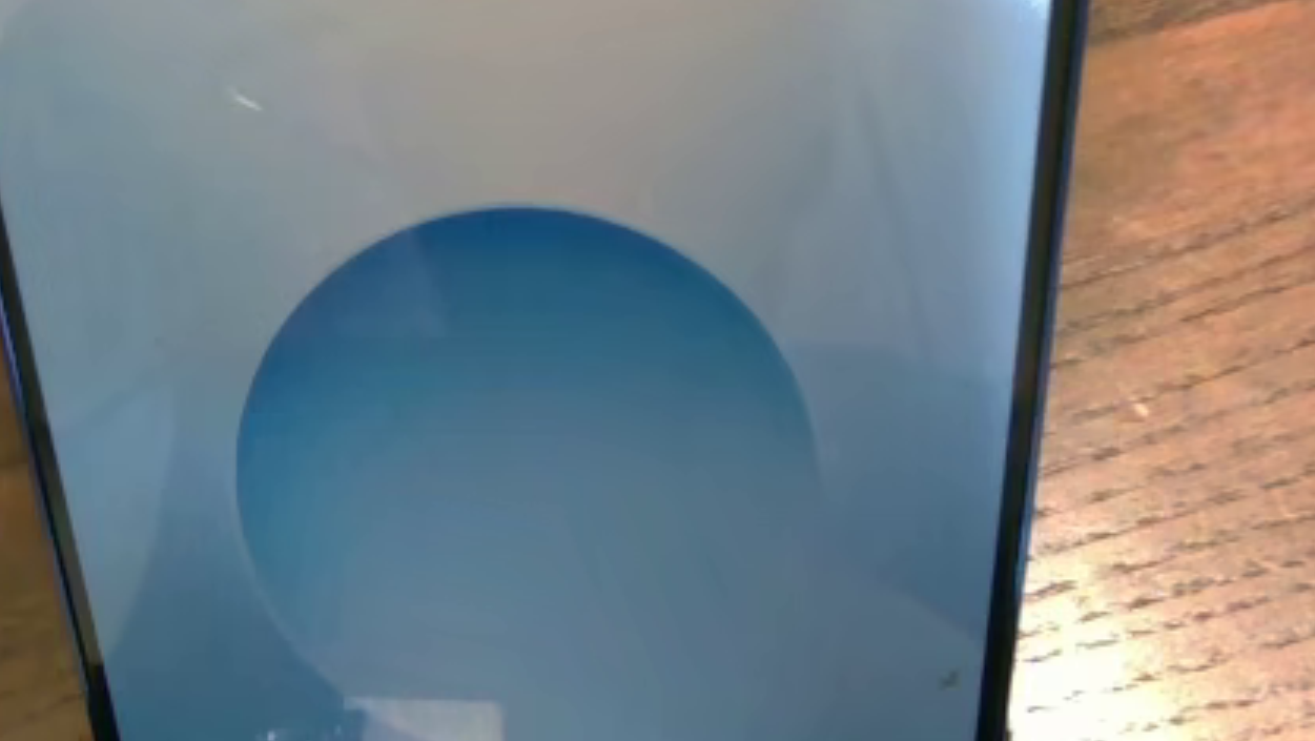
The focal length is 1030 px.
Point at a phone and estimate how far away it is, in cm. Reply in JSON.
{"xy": [518, 187], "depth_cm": 7.6}
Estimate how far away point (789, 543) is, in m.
0.084
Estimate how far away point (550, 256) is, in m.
0.077
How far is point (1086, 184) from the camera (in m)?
0.077
